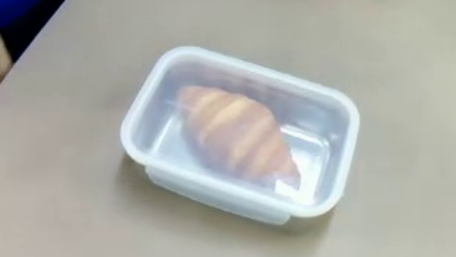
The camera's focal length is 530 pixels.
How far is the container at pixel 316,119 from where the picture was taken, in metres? The container at pixel 316,119 sits about 0.504 m away.
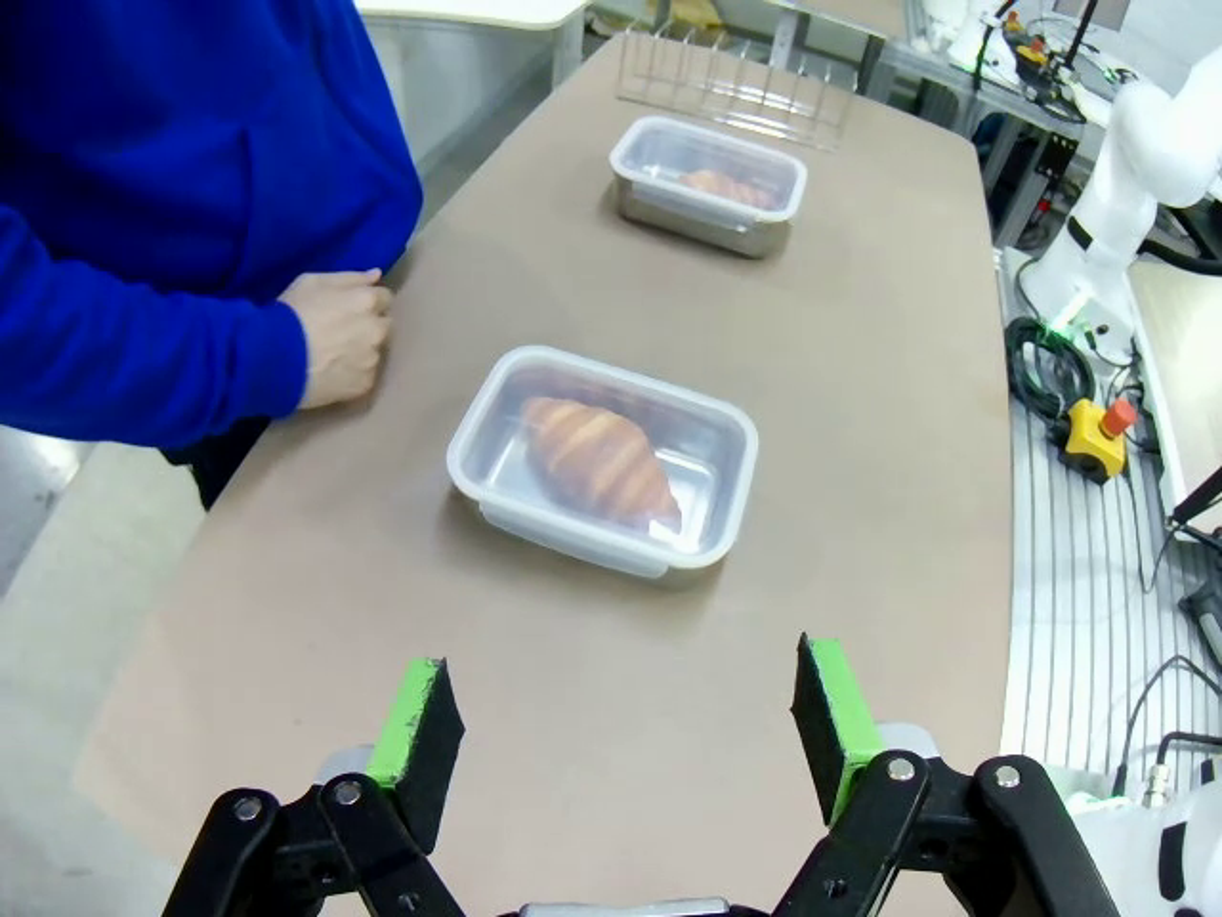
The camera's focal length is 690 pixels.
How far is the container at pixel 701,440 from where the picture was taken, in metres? The container at pixel 701,440 sits about 0.505 m away.
